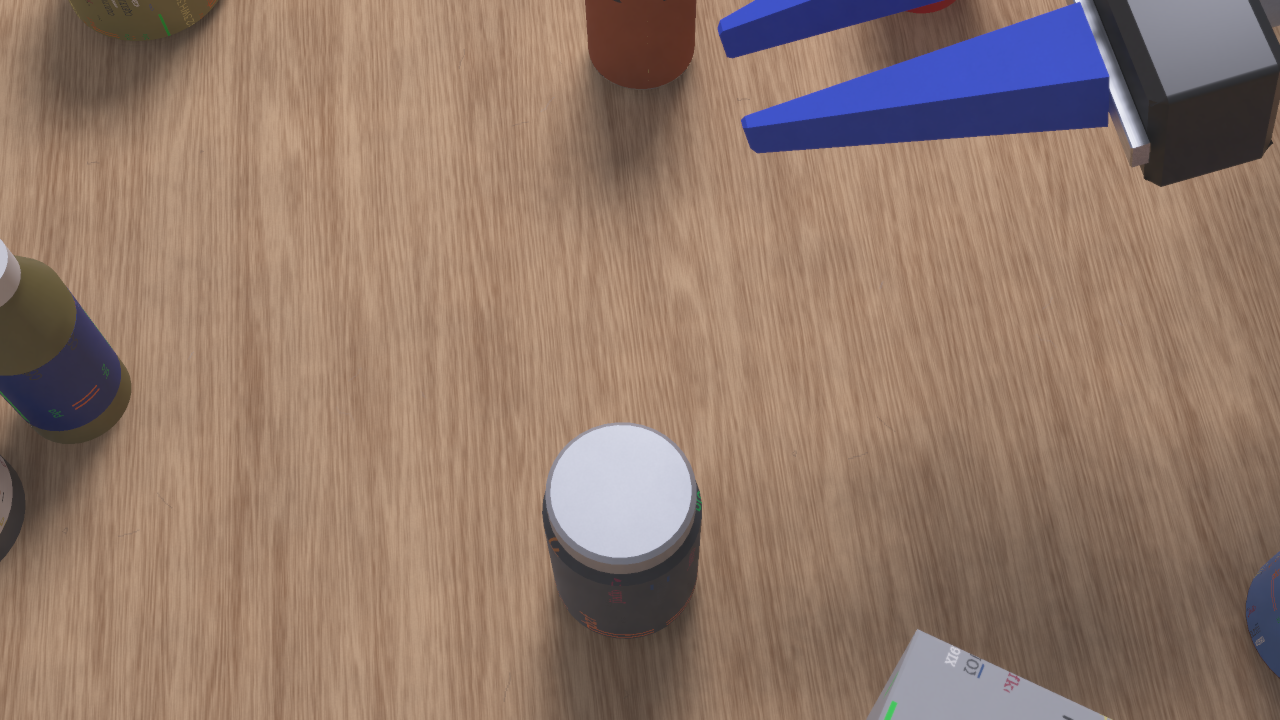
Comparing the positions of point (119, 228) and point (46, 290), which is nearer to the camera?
point (46, 290)

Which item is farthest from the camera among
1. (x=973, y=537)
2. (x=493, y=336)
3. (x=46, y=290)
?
(x=493, y=336)

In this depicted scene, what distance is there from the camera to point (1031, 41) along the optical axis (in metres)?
0.47

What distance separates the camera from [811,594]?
643mm

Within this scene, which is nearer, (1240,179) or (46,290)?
(46,290)

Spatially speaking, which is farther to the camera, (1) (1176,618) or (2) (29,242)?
(2) (29,242)

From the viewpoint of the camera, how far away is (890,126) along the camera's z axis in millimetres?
483

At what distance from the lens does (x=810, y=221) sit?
0.72 m

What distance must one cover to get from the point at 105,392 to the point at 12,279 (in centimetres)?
9.0

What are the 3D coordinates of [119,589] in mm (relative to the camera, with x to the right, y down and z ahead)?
(-221, 97, 647)

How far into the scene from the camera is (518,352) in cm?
69.3

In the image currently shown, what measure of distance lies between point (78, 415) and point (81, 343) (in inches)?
1.66

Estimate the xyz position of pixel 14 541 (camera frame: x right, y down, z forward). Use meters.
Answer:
(-0.269, 0.078, 0.656)

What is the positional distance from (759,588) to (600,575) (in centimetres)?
10.6

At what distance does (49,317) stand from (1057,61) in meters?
0.39

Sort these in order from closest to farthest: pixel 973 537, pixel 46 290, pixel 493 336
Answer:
pixel 46 290
pixel 973 537
pixel 493 336

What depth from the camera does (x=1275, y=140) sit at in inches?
29.04

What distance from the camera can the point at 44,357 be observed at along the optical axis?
610mm

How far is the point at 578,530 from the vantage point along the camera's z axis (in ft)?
1.81

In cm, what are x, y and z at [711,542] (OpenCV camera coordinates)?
(3.1, 7.8, 65.3)

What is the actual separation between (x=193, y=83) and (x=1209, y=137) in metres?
0.50

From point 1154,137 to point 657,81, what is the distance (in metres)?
0.33

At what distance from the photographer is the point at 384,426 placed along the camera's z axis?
2.225 feet
